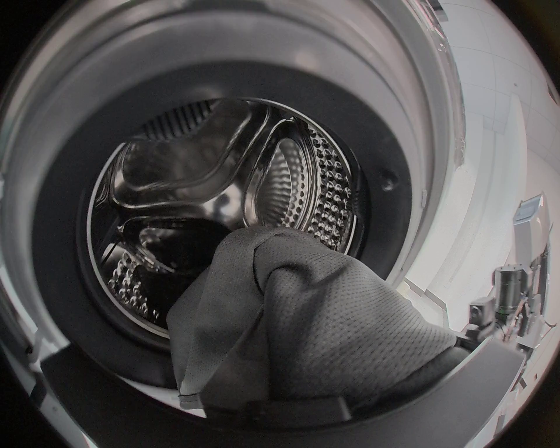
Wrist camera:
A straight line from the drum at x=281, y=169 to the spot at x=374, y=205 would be 269 mm long.
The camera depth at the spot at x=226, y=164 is 278 mm.
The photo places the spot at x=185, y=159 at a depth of 253 mm.
